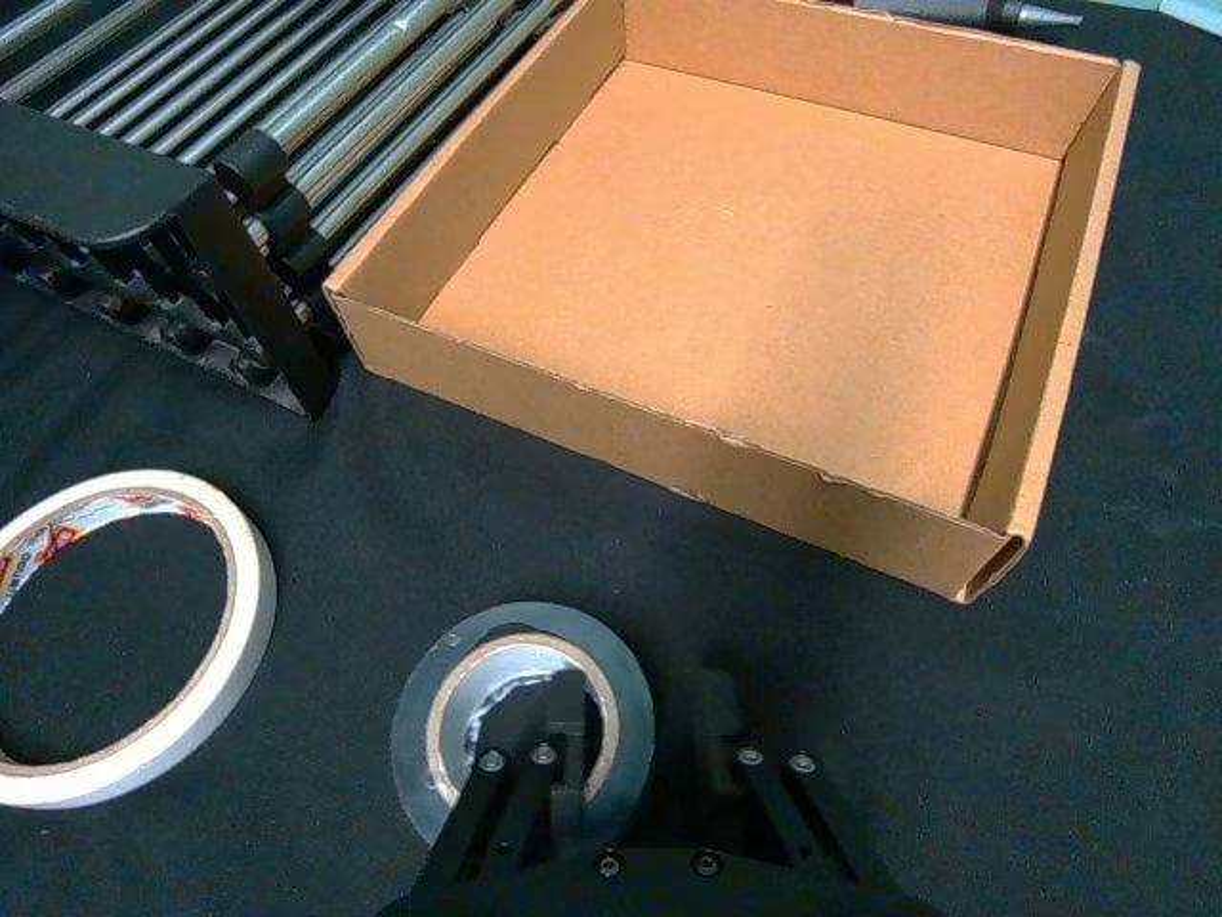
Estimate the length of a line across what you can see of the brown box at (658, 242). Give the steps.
Physical size ≈ 20.2 cm
Edges: (410, 185), (1078, 339)
Size in pixels = √((1078 − 410)² + (339 − 185)²) = 686 px
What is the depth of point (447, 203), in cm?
25.6
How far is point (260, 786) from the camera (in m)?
0.186
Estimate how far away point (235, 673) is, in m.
0.195
